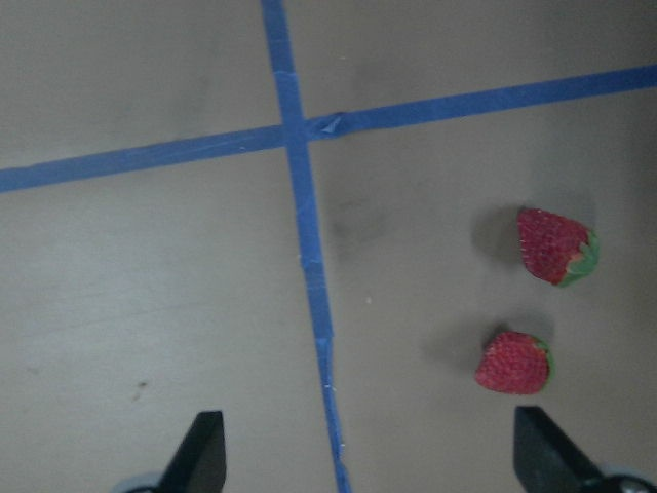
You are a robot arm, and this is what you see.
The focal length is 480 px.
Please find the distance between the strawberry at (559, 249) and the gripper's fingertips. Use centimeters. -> Close to 11.6cm.
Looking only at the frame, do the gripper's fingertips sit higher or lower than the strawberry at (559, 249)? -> In the frame, the gripper's fingertips appear lower than the strawberry at (559, 249).
